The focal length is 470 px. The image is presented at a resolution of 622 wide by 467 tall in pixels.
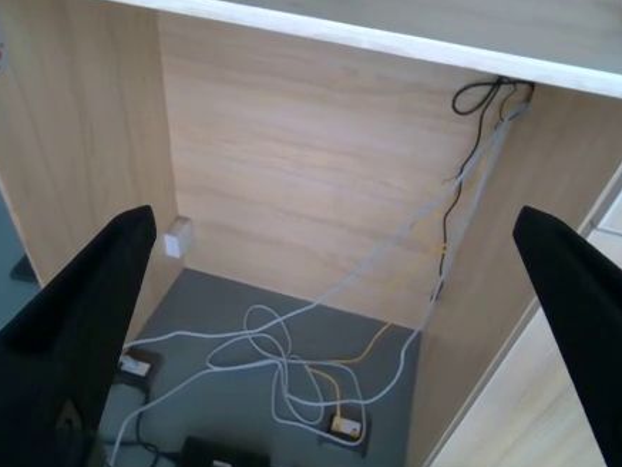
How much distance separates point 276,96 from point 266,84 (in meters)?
0.029

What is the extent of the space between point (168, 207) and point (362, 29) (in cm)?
86.9

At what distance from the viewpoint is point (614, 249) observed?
47.7cm

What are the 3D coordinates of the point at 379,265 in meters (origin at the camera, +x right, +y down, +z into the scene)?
(0.171, 0.082, 1.180)

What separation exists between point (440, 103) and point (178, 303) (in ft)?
2.801

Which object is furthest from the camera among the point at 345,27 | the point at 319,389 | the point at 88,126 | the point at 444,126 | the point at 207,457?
the point at 319,389

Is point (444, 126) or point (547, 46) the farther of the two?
point (444, 126)

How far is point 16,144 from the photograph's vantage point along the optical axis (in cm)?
54.3

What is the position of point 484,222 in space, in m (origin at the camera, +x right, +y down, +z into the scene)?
(0.325, -0.019, 0.882)

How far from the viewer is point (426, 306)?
1.212m

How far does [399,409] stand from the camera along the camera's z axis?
3.659ft

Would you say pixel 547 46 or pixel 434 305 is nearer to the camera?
pixel 547 46

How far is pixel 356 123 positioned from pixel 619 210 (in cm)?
56.5

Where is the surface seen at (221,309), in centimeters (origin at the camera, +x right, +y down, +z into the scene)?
(-24.8, 21.2, 128.2)

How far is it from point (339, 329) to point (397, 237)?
12.57 inches

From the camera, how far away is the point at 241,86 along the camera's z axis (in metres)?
0.942

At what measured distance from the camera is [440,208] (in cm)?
102.4

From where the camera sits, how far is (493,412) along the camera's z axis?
693 mm

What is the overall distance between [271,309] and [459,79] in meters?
0.761

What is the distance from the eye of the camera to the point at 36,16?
526 mm

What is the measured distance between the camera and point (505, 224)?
757 millimetres

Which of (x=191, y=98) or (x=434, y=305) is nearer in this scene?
(x=191, y=98)

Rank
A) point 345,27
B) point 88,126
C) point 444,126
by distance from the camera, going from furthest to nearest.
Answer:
point 444,126 → point 88,126 → point 345,27
